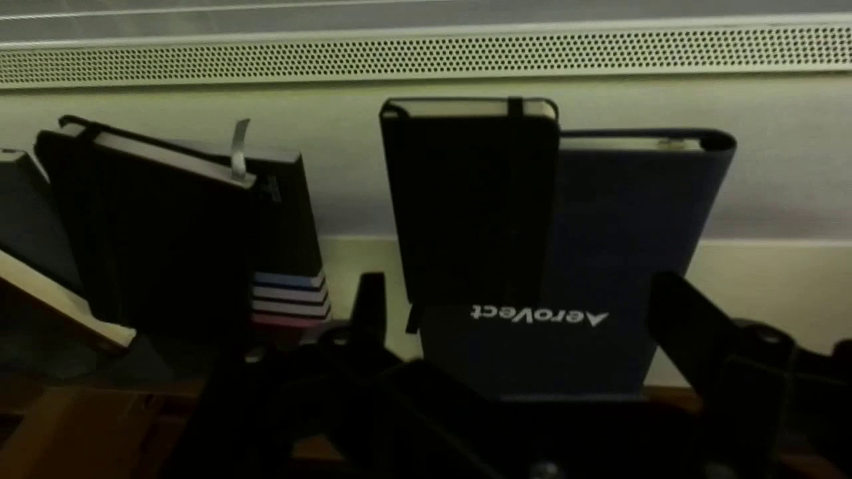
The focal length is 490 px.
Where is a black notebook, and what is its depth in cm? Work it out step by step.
Position in the image: (471, 147)
Opposite edges: (392, 202), (550, 201)
Size in the image = √((550 - 392)² + (202 - 201)²) = 158 px
Real size ≈ 6.6 cm
Distance from the camera = focal length · real size / size in the image = 490 · 6.6 / 158 = 20.5 cm
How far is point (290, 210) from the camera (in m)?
0.249
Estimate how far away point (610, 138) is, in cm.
20.4
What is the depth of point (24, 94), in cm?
44.1
